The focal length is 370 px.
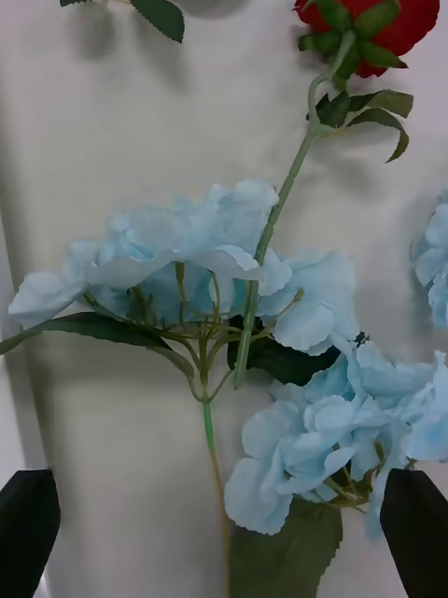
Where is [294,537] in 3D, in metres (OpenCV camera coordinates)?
(0.049, 0.162, 0.246)

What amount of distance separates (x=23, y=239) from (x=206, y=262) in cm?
12.6

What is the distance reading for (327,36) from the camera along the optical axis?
260 mm

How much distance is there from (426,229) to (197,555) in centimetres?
28.3

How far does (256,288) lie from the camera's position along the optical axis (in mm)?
197

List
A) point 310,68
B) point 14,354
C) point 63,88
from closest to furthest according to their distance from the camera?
point 14,354 < point 63,88 < point 310,68

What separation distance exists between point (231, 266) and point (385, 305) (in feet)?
0.572

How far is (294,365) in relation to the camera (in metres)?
0.225

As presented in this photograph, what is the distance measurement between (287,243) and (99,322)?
0.146 metres

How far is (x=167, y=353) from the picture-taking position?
0.232m

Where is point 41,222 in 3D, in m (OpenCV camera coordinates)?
(-0.112, -0.047, 0.226)

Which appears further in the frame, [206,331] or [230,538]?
[230,538]

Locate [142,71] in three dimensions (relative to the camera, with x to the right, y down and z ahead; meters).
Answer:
(-0.054, -0.156, 0.248)

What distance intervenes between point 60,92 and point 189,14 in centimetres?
11.0

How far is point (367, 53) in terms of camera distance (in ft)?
0.829

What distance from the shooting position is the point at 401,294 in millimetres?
293

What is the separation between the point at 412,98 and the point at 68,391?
12.50 inches

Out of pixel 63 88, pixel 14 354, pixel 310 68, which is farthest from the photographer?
pixel 310 68

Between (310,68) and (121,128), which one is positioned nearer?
(121,128)

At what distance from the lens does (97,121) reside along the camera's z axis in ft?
0.781

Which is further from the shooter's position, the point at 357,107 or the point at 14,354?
the point at 357,107

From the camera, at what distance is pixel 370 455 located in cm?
20.2

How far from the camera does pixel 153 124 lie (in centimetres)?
24.8
